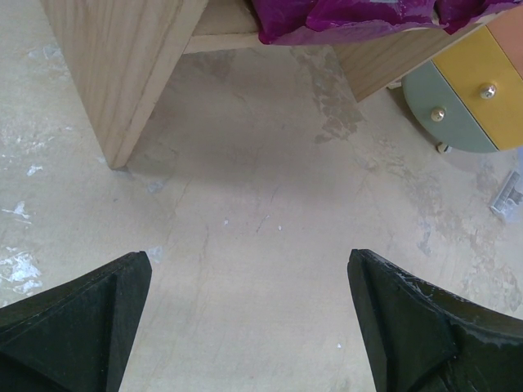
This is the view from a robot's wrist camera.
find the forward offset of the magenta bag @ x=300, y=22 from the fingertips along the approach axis About 10 centimeters.
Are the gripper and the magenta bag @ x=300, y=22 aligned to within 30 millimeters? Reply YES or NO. NO
